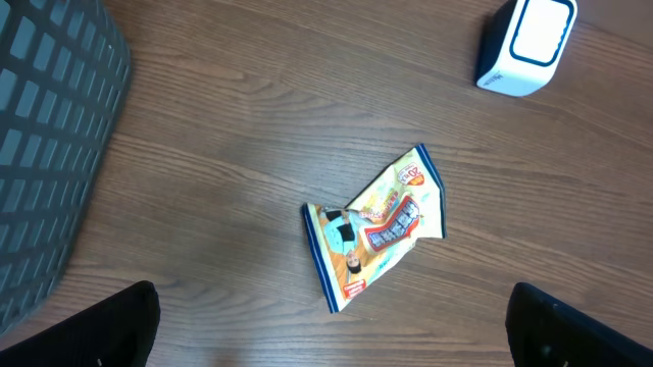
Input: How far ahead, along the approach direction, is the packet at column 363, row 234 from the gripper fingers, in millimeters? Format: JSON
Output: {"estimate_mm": 280}
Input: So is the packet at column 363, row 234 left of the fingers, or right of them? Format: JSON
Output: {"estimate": "right"}
